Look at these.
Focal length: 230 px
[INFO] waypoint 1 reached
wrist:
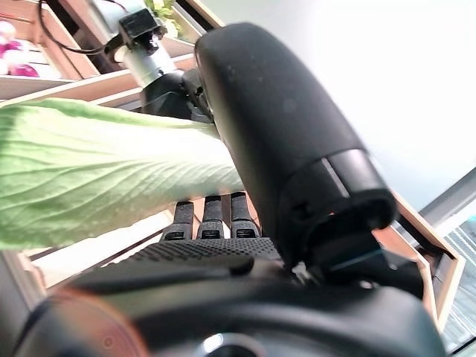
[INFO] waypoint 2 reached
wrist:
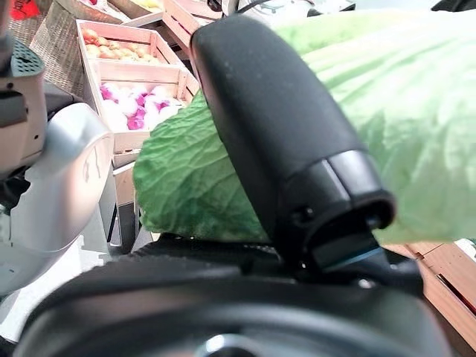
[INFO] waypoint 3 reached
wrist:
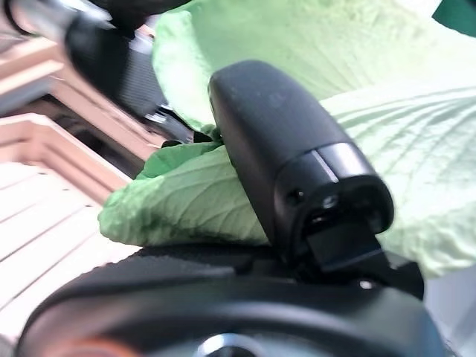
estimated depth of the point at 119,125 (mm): 584
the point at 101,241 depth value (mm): 569
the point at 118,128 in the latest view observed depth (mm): 588
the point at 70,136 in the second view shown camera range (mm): 197
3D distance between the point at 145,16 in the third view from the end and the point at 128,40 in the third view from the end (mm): 33
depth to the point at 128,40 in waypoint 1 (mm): 254
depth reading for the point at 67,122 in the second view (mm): 196
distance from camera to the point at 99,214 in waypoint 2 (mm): 899
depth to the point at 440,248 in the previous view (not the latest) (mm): 401
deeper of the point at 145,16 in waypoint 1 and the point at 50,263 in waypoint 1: point at 50,263 in waypoint 1
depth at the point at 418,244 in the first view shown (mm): 788
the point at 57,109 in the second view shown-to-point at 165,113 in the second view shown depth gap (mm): 667
